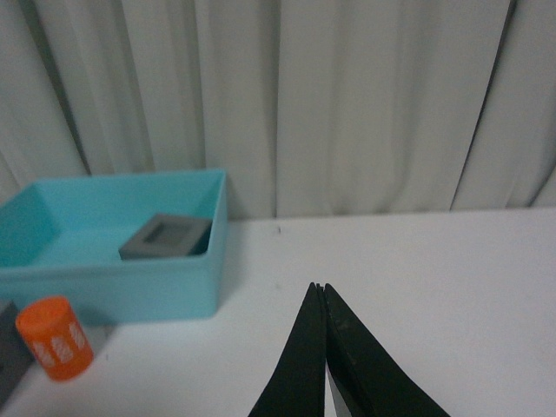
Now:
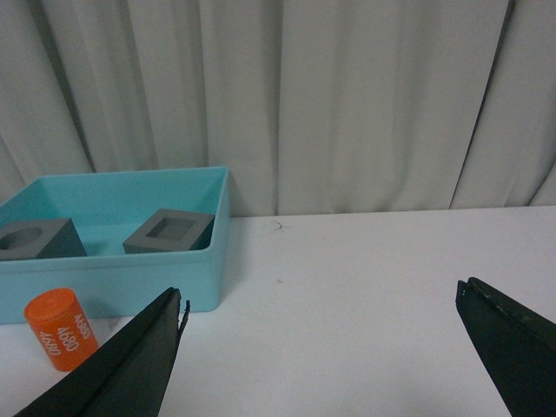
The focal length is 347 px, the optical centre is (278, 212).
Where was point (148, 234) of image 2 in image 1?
[144, 240]
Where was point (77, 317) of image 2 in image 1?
[72, 326]
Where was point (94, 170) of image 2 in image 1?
[89, 174]
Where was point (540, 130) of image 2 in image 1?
[542, 132]
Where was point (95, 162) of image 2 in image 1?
[91, 165]
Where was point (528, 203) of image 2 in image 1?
[530, 205]
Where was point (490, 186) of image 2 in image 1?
[491, 188]
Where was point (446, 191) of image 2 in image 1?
[447, 193]
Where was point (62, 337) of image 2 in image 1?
[55, 347]
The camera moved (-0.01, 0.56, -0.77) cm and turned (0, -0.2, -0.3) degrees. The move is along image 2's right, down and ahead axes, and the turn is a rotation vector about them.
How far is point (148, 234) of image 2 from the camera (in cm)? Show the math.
Same point in image 1: (144, 240)
Lens distortion: small
With the camera's turn undone = (144, 240) rotated by (0, 0.2, 0.3) degrees = (145, 239)
Disparity in y = 239 - 234 = 5 px, too small to triangulate
Estimated depth ≈ 44.5 cm
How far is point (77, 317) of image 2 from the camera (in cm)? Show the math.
Same point in image 1: (72, 326)
Lens distortion: small
With the camera's turn undone = (72, 326) rotated by (0, 0.2, 0.3) degrees = (73, 325)
Disparity in y = 325 - 317 = 8 px, too small to triangulate
Estimated depth ≈ 35.2 cm
